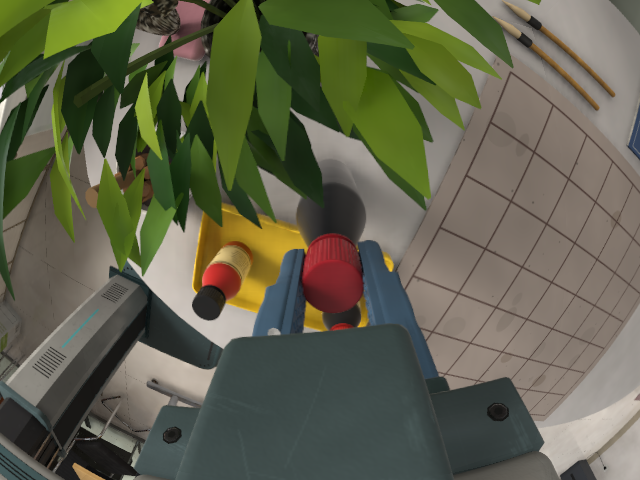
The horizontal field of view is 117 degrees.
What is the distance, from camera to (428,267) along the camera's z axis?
0.40 m

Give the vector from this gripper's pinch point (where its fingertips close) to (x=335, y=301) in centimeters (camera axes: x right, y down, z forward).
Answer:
(0.0, 1.7, -2.9)

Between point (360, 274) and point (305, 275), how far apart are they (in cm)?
2.4

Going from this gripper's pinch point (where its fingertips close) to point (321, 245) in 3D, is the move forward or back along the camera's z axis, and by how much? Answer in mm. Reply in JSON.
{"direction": "back", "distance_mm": 20}

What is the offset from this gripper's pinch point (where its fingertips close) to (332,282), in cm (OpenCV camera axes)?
(-0.1, 0.8, -3.3)

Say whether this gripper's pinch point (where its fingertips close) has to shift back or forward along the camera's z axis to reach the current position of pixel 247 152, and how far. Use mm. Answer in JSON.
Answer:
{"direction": "back", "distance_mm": 89}

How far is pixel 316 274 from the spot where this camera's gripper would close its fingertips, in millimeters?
36

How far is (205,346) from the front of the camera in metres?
1.14

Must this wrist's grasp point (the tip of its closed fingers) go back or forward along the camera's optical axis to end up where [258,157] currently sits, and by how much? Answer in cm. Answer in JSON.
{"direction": "back", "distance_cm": 7.9}

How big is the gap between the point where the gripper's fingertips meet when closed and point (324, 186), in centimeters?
6.6

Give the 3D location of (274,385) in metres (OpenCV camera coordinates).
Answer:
(-0.006, 0.020, 0.039)

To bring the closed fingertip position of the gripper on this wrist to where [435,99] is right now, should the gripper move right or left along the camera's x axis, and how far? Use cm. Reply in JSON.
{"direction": "right", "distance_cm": 2.9}

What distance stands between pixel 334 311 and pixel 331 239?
35 mm

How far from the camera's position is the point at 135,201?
0.294 feet

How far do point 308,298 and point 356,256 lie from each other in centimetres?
3.0

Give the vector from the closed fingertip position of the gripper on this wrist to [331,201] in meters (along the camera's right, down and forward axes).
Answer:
(0.000, -0.034, 0.028)

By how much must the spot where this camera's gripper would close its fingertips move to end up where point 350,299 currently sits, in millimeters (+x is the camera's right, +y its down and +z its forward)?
(7, 17, -30)

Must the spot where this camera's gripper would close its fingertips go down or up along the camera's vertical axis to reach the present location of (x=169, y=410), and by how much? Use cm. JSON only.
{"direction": "down", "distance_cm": 2.9}

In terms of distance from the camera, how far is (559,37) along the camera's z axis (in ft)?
0.88

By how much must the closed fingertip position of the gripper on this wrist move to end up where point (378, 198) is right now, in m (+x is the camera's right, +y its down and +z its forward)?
(0.063, -0.060, 0.199)
